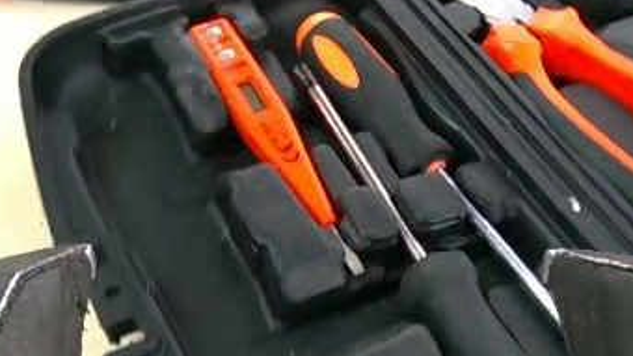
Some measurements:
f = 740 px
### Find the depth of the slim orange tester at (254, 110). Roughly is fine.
I'd estimate 10 inches.

